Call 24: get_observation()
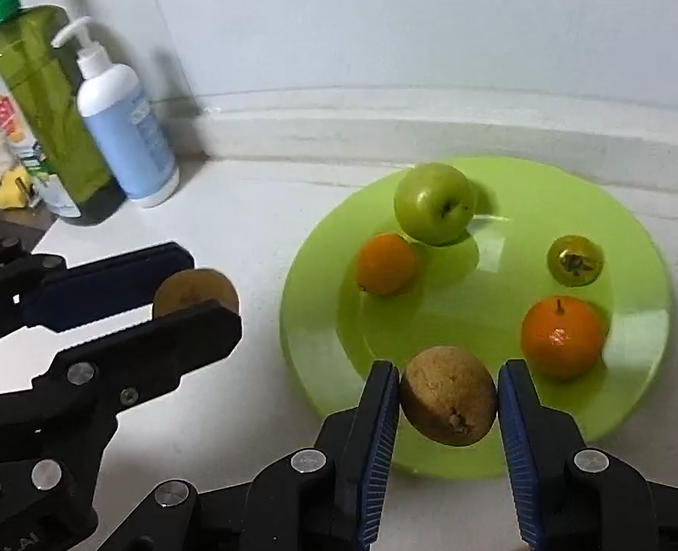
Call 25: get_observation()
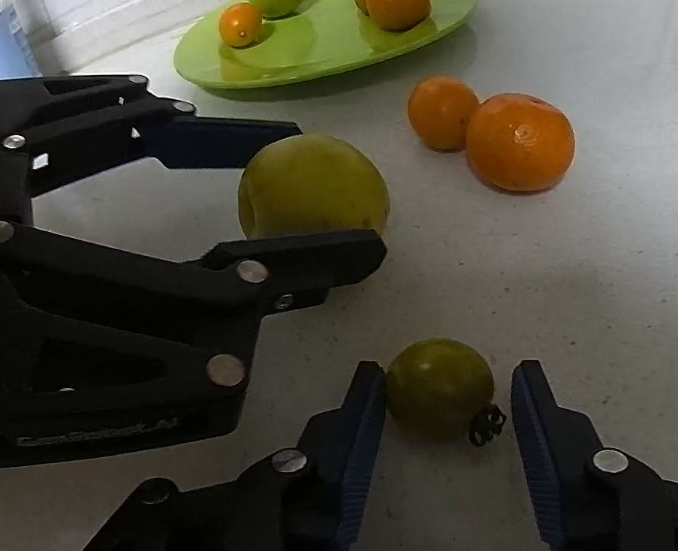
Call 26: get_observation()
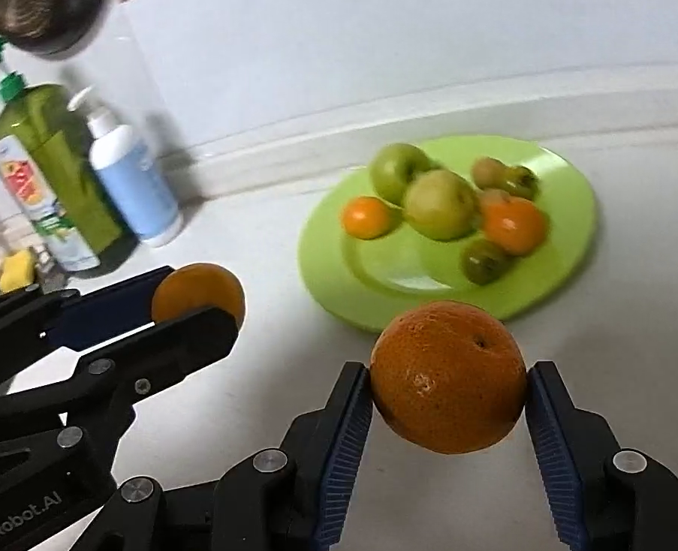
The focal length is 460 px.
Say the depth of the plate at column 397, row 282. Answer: About 32.0 cm
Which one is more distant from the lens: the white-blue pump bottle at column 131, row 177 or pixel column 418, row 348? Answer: The white-blue pump bottle at column 131, row 177
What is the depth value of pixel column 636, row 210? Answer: About 29.0 cm
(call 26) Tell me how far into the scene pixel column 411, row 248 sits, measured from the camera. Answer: About 34.2 cm
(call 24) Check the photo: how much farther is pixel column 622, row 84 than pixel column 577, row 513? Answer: About 18.1 cm
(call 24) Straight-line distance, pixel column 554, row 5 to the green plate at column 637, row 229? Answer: About 15.2 cm
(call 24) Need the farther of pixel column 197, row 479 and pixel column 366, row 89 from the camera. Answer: Pixel column 366, row 89
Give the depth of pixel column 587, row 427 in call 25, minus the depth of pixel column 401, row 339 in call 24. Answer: -17.2 cm
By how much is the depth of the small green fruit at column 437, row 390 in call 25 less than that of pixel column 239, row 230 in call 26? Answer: 34.9 cm
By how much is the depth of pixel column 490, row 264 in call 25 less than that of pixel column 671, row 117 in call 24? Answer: 8.6 cm
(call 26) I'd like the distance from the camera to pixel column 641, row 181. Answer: About 30.9 cm
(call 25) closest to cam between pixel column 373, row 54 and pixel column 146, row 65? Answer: Pixel column 373, row 54
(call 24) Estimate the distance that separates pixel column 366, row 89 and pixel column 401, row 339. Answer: About 20.0 cm
